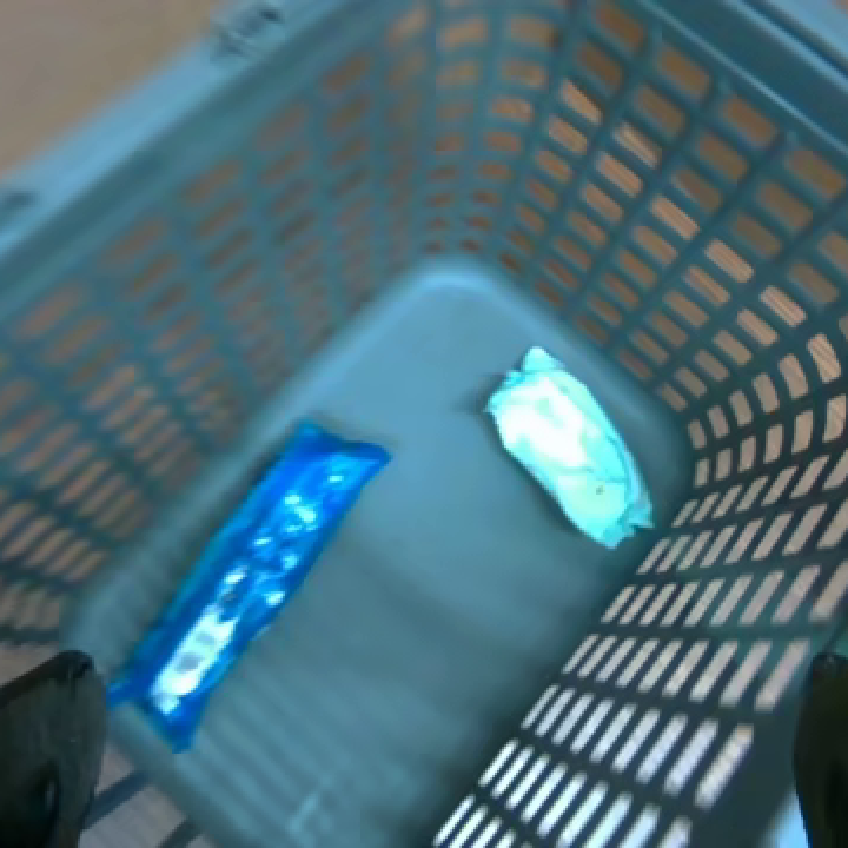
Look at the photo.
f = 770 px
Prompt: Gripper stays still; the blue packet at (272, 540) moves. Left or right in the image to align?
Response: Right

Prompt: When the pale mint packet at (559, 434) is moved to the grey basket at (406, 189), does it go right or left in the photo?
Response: Left

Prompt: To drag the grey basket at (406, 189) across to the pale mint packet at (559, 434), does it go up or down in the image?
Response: Down

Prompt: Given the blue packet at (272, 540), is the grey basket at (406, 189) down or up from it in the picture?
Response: Up

